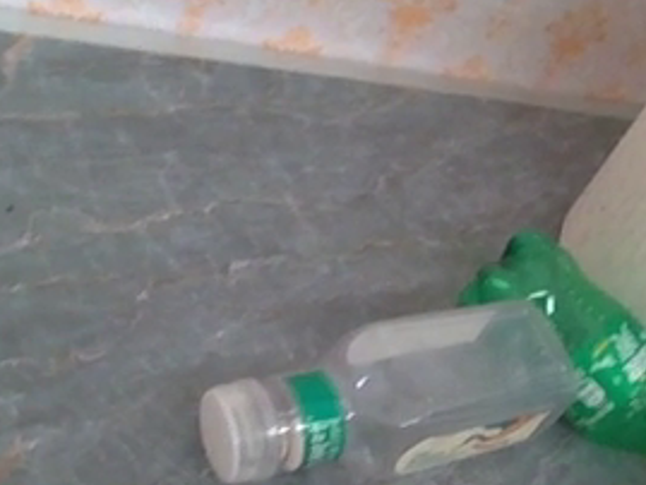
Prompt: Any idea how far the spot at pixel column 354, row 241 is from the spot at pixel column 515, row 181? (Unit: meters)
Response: 0.153 meters

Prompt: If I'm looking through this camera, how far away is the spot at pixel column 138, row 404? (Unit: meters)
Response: 0.394 meters

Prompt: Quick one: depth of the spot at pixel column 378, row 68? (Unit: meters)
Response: 0.651 meters

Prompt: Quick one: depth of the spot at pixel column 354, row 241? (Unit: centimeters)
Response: 51.2 centimeters

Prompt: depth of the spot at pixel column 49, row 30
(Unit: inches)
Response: 20.9 inches

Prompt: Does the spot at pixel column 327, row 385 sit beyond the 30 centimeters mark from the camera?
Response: Yes

